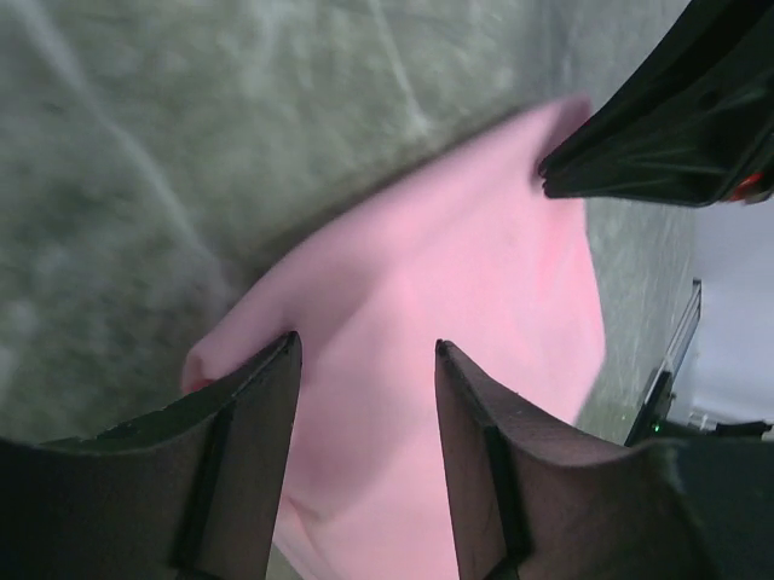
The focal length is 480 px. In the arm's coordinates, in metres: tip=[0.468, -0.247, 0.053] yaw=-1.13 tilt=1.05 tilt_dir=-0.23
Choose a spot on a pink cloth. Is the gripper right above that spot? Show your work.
Pink cloth: at (484, 278)
Going straight down, the gripper lands at: (319, 336)
Error right in the image ≈ 0.106 m
Error up in the image ≈ 0.013 m
Image right, in the arm's axes = (cos(yaw), sin(yaw)) = (cos(-1.13), sin(-1.13)) = (0.427, -0.904)
Image up, in the arm's axes = (-sin(yaw), cos(yaw)) = (0.904, 0.427)
Move = error right × image right + error up × image up = 0.106 × (0.427, -0.904) + 0.013 × (0.904, 0.427) = (0.057, -0.090) m
New position = tip + move = (0.468, -0.247) + (0.057, -0.090) = (0.525, -0.337) m
Distance to move = √(0.057² + (-0.090)²) = 0.107 m
Lined up (within 0.02 m)? 0.107 ≥ 0.02, so no
